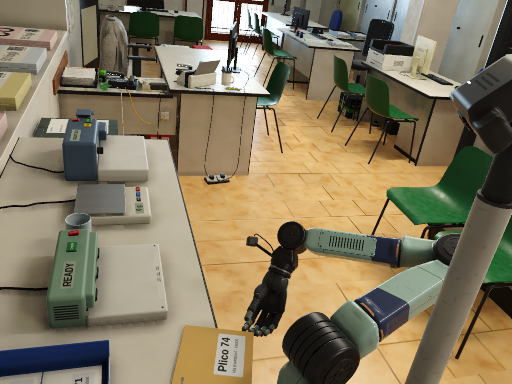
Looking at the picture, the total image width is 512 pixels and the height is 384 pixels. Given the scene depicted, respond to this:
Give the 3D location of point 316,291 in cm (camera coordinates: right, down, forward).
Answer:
(34.8, 57.3, 266.1)

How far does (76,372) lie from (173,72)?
3.262 metres

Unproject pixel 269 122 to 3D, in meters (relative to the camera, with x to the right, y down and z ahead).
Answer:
(0.154, -0.795, 5.286)

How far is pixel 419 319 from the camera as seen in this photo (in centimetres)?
255.2

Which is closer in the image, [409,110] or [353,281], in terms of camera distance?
[353,281]

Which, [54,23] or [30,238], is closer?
[30,238]

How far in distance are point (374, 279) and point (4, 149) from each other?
8.203 feet

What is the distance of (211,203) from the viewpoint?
11.268 ft

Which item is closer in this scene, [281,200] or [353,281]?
[353,281]

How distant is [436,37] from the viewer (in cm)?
568.8

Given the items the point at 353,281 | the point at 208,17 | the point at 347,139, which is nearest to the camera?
the point at 353,281

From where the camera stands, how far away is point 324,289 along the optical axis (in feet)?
8.815

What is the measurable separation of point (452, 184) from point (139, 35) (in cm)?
509.3

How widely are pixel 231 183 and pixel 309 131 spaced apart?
1725 mm

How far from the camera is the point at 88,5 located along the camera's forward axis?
580.6 cm

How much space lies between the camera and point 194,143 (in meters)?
3.685

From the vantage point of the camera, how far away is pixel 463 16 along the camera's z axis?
5.853 meters

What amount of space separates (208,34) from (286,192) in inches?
264.47

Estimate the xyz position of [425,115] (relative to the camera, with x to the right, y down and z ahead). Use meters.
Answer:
(1.653, -0.746, 4.509)

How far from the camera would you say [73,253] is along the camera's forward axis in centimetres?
112.9

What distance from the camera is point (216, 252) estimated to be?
9.466 ft

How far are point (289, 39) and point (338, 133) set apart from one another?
2.471 meters

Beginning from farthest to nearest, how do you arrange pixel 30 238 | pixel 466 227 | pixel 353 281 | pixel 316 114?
1. pixel 316 114
2. pixel 353 281
3. pixel 30 238
4. pixel 466 227
